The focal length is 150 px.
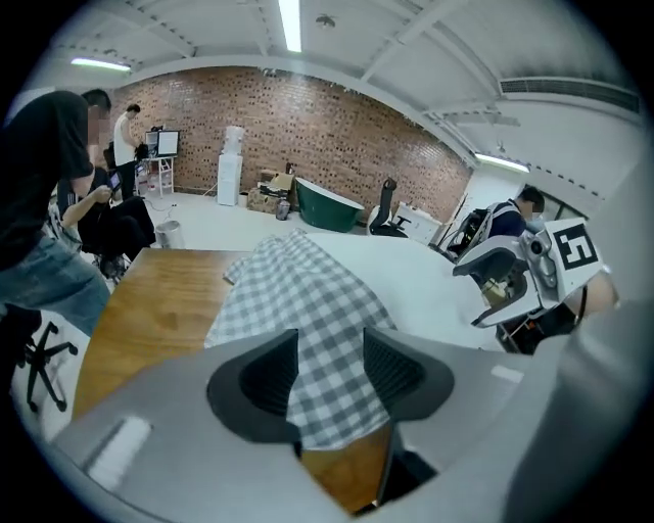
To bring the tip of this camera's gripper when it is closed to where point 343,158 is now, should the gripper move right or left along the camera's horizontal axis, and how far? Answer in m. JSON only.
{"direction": "right", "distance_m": 0.262}

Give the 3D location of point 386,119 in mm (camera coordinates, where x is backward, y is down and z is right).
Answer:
(-2303, -2589, 1096)

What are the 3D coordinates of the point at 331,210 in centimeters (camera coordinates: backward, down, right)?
(-246.5, -70.4, 3.7)

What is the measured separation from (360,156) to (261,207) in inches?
80.91

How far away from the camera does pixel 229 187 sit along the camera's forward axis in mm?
2161

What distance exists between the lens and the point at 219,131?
6.277 feet

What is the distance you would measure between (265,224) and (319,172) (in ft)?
4.63

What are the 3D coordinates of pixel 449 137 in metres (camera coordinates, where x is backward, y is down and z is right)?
(-2.534, -2.717, 2.776)

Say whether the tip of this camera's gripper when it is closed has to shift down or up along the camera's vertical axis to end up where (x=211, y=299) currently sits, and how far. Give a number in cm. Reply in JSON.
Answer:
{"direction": "down", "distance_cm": 4.4}

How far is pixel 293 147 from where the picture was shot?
2.37m

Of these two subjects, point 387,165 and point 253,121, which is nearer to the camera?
point 253,121

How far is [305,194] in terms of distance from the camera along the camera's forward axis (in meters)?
2.35

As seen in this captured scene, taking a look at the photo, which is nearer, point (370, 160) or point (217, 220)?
point (217, 220)

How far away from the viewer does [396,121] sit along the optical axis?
92.26 inches

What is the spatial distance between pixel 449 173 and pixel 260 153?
169.99 inches

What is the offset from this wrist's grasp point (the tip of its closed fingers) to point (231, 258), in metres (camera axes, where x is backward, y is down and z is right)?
(-0.291, -0.040, -0.287)

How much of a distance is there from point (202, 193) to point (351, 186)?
9.581 feet

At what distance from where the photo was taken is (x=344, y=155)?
2599 mm

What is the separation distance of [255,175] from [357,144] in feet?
6.37

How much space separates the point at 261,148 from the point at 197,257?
277.5 cm

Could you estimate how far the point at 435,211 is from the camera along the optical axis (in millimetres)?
3635

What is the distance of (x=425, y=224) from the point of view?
329.9 cm

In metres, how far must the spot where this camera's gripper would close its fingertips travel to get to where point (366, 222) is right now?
3.50

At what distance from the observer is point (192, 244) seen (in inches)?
53.23
